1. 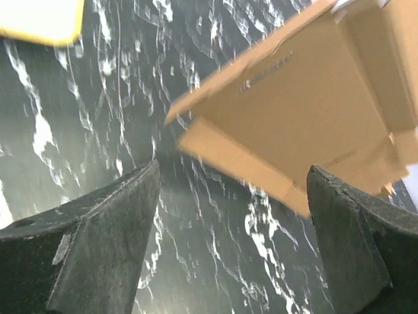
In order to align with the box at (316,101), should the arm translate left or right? right
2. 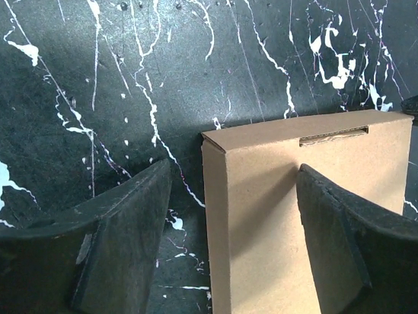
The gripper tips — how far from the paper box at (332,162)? around 54 millimetres
